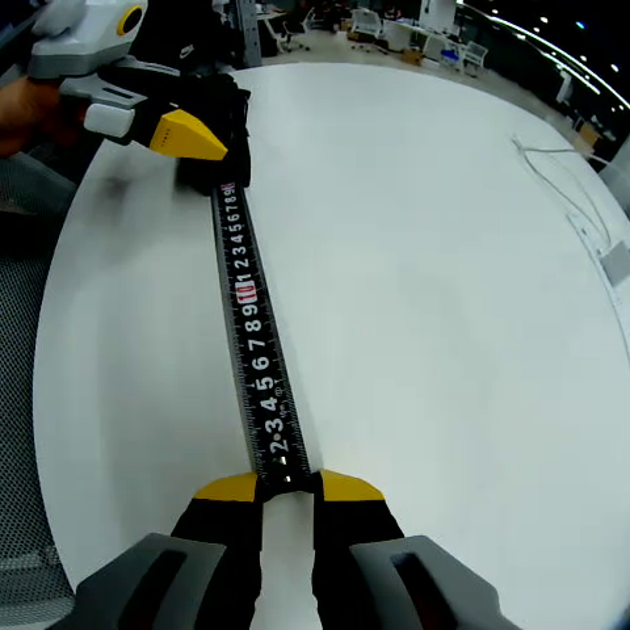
Input: How broad is the tape measure at (267,403)?
Output: 2.3 centimetres
Input: How far from the camera would you say the tape measure at (267,403) is?
Output: 11.7 centimetres
